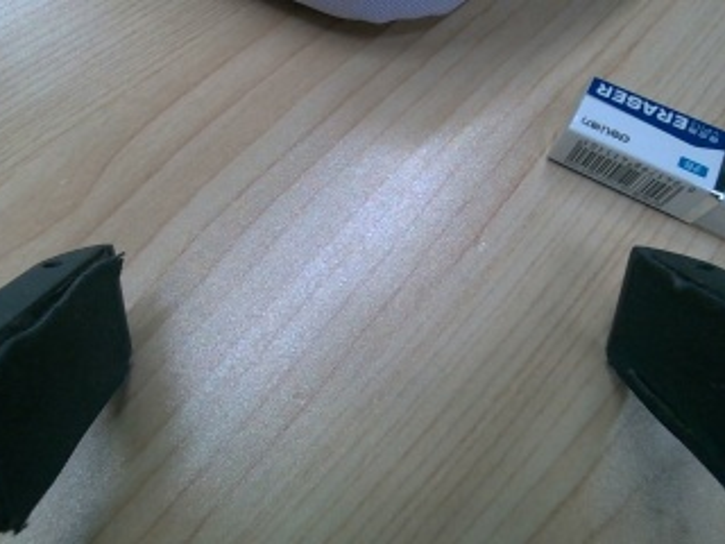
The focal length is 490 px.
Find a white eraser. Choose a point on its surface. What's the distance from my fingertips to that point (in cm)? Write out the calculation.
Where the fingertips would meet: at (381, 281), depth ~ 11.2 cm
White eraser: at (669, 159), depth ~ 10.1 cm
Ahead = object depth - fingertip depth = 10.1 - 11.2 = -1.1 cm
Right of the fingertips ~ 5.8 cm
Down from the fingertips ~ -2.5 cm
Total distance = sqrt(ahead**2 + right**2 + down**2) = sqrt((-1.1)**2 + 5.8**2 + (-2.5)**2) = 6.4 cm
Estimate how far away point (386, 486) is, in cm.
8.6
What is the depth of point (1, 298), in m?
0.064
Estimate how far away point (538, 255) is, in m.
0.104
